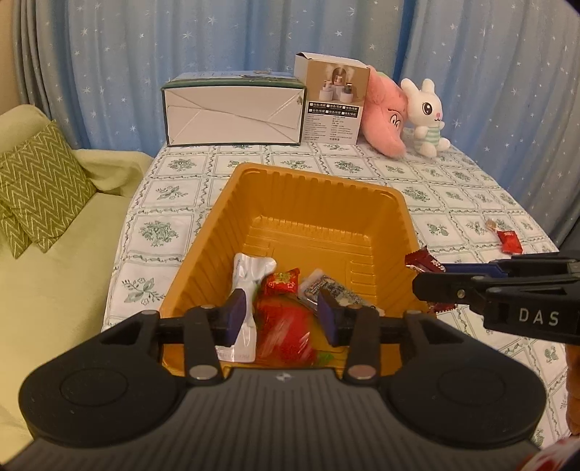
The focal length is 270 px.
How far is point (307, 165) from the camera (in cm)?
47.8
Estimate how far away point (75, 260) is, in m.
0.662
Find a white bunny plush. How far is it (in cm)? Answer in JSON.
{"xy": [426, 110], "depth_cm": 51.0}
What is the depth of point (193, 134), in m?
0.491
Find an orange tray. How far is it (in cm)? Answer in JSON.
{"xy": [351, 229], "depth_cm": 35.5}
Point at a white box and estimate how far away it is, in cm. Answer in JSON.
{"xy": [250, 107], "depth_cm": 47.5}
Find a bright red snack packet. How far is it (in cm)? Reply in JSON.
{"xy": [276, 283], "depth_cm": 25.4}
